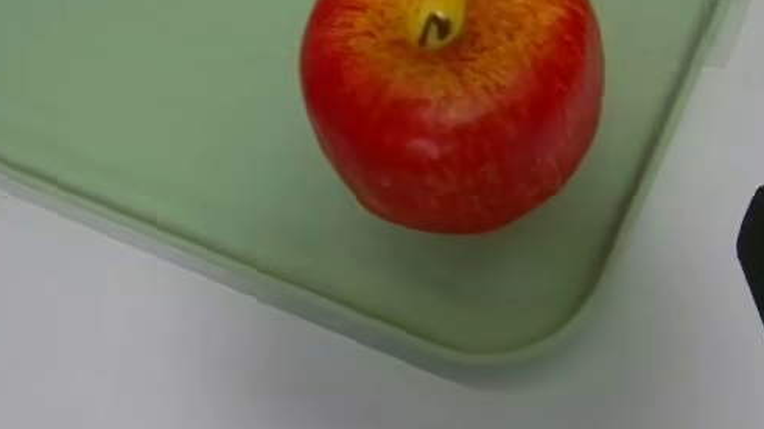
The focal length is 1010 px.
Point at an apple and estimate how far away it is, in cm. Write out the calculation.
Position in the image: (453, 34)
Edge pixels: (301, 73), (602, 73)
Apparent size = 602 - 301 = 301 px
True size ≈ 7.3 cm
Distance from the camera = focal length · true size / apparent size = 1010 · 7.3 / 301 = 24.5 cm
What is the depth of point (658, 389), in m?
0.264
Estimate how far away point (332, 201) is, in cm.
31.0
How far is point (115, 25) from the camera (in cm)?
35.9
